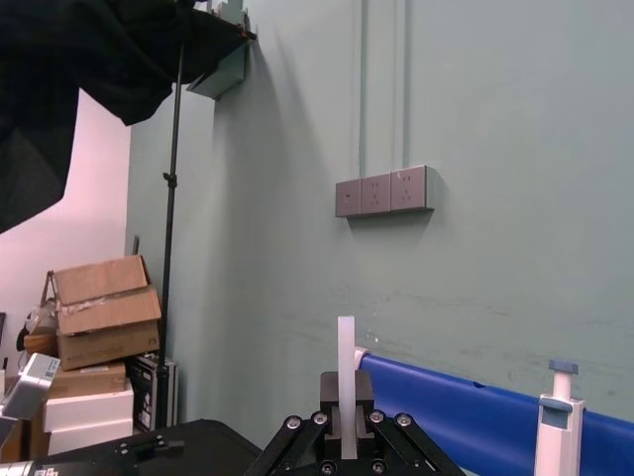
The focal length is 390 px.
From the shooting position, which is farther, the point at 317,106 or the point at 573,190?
the point at 317,106

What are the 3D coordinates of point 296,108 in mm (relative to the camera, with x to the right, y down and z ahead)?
(-72, -405, 1164)

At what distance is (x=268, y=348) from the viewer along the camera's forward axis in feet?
4.01

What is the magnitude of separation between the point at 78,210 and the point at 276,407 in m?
1.86

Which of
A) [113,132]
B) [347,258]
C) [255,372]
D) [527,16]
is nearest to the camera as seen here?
[527,16]

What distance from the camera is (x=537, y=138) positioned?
660mm

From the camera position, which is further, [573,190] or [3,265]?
[3,265]

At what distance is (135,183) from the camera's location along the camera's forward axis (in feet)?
7.76

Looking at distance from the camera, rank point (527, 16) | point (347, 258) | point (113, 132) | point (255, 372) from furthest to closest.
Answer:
1. point (113, 132)
2. point (255, 372)
3. point (347, 258)
4. point (527, 16)

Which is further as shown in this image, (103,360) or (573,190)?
(103,360)

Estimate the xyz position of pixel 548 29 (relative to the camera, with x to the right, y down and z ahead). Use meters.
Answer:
(0.385, -0.364, 0.655)

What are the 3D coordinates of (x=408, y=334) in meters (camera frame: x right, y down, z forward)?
(0.188, 0.194, 0.835)

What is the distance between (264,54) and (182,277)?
99.3cm

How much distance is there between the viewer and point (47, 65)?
44.23 inches

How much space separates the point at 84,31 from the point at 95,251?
5.359 ft

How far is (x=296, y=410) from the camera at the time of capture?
1.11m

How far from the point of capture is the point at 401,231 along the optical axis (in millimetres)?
860

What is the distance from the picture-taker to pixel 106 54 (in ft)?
3.57

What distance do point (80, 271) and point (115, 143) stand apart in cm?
110.5

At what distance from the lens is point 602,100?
1.946 feet

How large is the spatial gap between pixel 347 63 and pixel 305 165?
11.36 inches

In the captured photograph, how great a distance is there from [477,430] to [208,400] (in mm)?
1397

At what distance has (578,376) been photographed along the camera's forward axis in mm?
600
